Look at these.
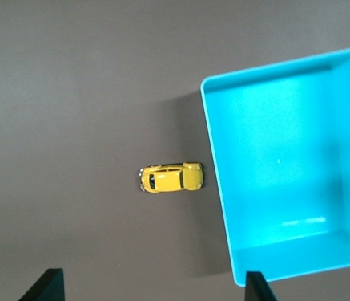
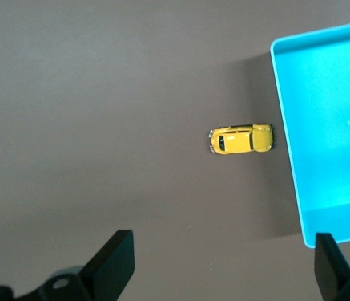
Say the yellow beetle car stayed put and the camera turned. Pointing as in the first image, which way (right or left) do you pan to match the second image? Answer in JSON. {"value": "left"}
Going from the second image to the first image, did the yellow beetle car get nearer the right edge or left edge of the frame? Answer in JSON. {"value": "left edge"}
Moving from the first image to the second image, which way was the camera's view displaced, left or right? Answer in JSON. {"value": "left"}
